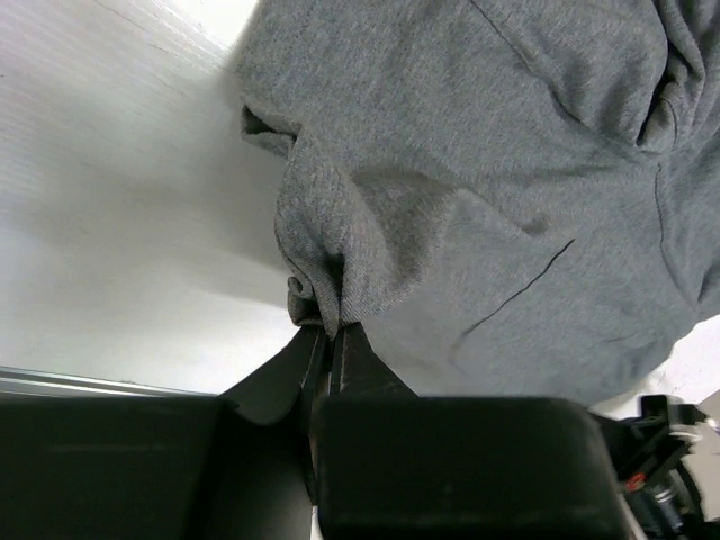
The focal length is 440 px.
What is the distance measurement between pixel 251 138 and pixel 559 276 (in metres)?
0.241

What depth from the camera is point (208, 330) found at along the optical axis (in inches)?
9.55

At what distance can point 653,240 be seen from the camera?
1.071 feet

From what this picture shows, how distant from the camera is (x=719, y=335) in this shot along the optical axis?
512 mm

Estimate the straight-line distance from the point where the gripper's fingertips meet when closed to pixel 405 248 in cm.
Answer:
6.8

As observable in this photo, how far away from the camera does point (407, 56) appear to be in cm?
17.7

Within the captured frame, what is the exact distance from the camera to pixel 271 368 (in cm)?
9.6

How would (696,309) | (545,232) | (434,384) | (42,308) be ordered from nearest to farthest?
(42,308), (545,232), (434,384), (696,309)

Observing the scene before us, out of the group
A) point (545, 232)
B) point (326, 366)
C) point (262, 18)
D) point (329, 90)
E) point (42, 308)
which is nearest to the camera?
point (326, 366)

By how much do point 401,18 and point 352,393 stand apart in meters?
0.148

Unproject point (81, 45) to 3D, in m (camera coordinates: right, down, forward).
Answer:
(-0.088, -0.074, 0.142)

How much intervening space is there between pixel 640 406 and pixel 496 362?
0.280 m

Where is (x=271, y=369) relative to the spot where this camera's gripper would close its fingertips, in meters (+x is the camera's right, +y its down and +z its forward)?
(-0.012, 0.004, -0.055)

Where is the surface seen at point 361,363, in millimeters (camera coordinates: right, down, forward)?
(2, 20, 97)

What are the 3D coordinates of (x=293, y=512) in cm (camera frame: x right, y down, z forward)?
(-0.9, 3.7, 6.9)

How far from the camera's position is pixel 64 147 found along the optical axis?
0.160 meters

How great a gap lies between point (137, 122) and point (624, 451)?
523 millimetres

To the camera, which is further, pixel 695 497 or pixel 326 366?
pixel 695 497

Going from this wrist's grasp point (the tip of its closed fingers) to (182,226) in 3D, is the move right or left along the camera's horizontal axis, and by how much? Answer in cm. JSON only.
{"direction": "left", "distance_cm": 7.0}

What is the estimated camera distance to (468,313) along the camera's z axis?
1.005 feet

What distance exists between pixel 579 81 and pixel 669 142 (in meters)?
0.083

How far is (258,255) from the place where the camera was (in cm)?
22.0

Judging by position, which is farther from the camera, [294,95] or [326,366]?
[294,95]

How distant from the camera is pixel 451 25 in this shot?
0.570 feet

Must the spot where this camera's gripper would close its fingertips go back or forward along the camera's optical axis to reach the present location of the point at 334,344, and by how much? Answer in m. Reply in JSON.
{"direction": "back", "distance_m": 0.037}

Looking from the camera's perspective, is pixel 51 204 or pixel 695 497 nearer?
pixel 51 204
